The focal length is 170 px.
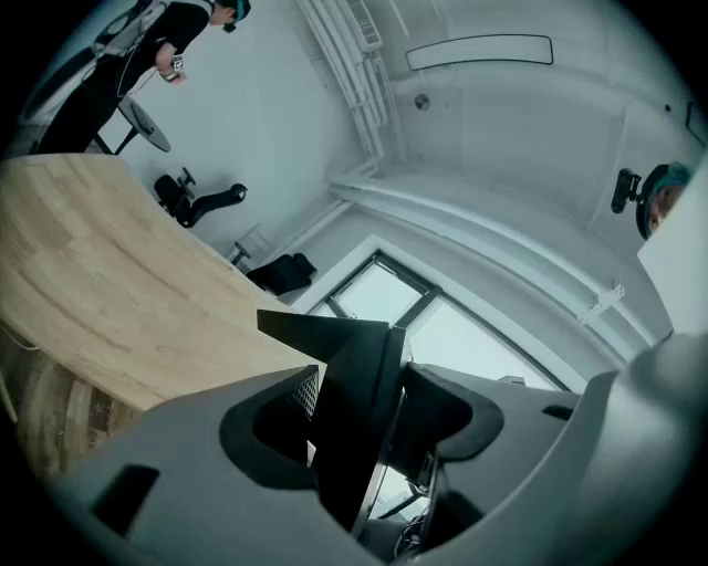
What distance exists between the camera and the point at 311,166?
6.647 ft

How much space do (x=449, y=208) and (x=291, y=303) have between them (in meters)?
1.73

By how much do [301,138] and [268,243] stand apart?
1.52 metres

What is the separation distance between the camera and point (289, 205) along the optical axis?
215.9 centimetres

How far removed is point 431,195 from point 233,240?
2.37 meters

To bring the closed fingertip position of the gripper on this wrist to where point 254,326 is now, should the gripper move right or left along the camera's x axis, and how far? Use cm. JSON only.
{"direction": "left", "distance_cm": 38.9}

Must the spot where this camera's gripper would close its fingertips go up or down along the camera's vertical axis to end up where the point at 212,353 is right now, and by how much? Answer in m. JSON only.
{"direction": "down", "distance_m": 0.112}

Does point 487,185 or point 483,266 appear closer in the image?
point 483,266

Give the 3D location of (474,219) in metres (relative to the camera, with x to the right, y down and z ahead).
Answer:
(0.774, -0.430, 0.949)

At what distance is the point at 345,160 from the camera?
89.01 inches

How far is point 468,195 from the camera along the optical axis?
5.127ft

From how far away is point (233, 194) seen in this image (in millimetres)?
1459

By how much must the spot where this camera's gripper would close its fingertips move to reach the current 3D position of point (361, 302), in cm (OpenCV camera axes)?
(3.0, 15.9, 178.1)

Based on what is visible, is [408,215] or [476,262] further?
[408,215]

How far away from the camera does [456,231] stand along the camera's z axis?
1.14 metres

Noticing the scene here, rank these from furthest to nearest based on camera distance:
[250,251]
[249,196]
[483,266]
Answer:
[250,251]
[249,196]
[483,266]

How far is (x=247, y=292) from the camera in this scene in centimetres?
69.5

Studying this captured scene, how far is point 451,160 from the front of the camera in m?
1.76

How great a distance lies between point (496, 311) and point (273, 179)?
2751 millimetres

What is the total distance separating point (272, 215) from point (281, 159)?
748mm

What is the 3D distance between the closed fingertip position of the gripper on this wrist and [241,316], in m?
0.60

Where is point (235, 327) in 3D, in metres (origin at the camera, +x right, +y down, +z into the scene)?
(-0.386, 0.139, 0.451)

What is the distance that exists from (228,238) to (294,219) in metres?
0.97

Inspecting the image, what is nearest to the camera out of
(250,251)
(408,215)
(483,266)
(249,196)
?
(483,266)

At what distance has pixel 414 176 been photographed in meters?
2.11

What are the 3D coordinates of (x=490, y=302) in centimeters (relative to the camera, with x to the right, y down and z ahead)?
(99.0, 14.0, 105.8)

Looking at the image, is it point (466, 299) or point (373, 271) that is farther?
point (373, 271)
